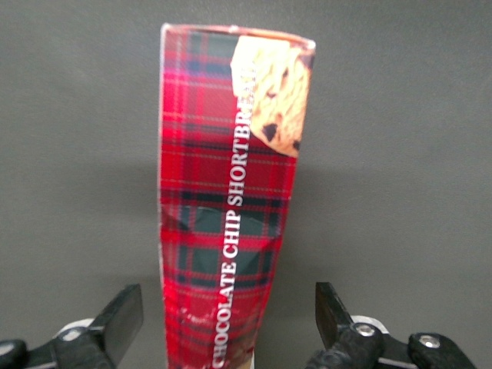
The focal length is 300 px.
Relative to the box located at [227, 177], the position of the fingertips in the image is lower.
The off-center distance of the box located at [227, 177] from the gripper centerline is 0.5 cm right.
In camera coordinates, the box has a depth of 9.3 cm.
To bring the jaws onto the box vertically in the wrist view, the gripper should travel 6.7 cm up.
